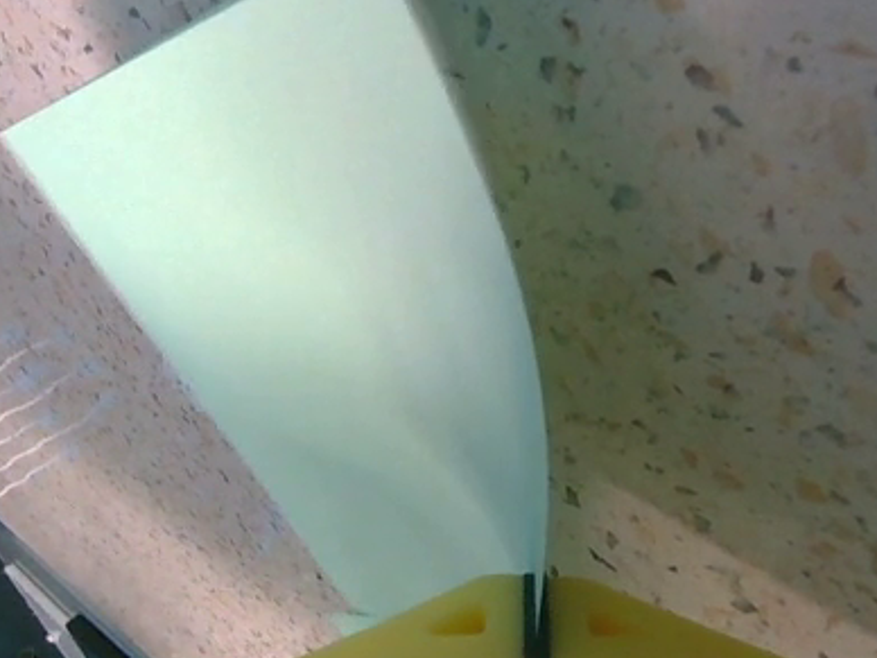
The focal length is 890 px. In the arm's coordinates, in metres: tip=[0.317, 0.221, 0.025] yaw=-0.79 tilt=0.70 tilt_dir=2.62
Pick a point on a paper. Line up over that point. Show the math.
Paper: at (267, 182)
Spot straight below the gripper: (637, 513)
Error right in the picture ≈ -0.048 m
Error up in the picture ≈ 0.033 m
Picture right, in the arm's axes = (cos(yaw), sin(yaw)) = (cos(-0.79), sin(-0.79)) = (0.704, -0.710)
Picture up, in the arm's axes = (-sin(yaw), cos(yaw)) = (0.710, 0.704)
Move = error right × picture right + error up × picture up = -0.048 × (0.704, -0.710) + 0.033 × (0.710, 0.704) = (-0.010, 0.057) m
New position = tip + move = (0.317, 0.221) + (-0.010, 0.057) = (0.307, 0.278) m
Length of the move = √((-0.010)² + 0.057²) = 0.058 m
Lined up already (within 0.02 m)? 0.058 ≥ 0.02, so no
